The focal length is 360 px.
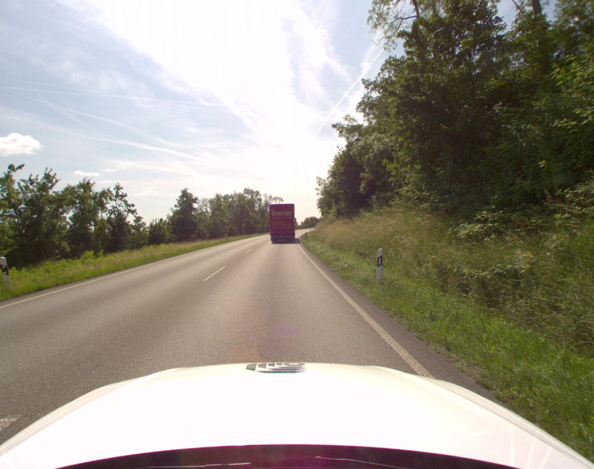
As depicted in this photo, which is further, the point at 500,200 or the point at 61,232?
the point at 61,232

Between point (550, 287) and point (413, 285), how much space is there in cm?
302

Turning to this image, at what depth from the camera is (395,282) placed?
8964 millimetres

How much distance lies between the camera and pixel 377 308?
6.83m

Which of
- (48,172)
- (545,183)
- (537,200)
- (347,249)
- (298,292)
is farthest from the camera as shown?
(48,172)

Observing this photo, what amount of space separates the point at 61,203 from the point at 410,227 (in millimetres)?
30617

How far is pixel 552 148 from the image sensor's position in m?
9.60

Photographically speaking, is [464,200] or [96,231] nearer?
[464,200]

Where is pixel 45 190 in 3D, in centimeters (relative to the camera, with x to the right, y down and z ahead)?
(-2220, -381, 3005)

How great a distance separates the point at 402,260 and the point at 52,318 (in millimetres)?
10513

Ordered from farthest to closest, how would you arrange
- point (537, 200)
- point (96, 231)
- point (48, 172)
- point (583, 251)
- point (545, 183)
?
point (96, 231), point (48, 172), point (537, 200), point (545, 183), point (583, 251)

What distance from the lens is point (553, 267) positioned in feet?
21.1

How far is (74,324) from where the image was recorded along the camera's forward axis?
581cm

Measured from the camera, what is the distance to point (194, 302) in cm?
754

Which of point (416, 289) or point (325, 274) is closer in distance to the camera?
point (416, 289)

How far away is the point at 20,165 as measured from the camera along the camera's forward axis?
2658 cm

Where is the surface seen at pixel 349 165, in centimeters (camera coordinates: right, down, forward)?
(441, -598, 3175)

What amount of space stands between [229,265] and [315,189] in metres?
31.8

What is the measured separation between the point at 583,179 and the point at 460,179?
15.8 ft

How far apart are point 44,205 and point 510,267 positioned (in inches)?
1278

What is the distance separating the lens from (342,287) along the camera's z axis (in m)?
9.23

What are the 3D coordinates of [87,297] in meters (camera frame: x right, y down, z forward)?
(-5.04, 1.49, 8.31)

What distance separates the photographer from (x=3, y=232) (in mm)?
22860
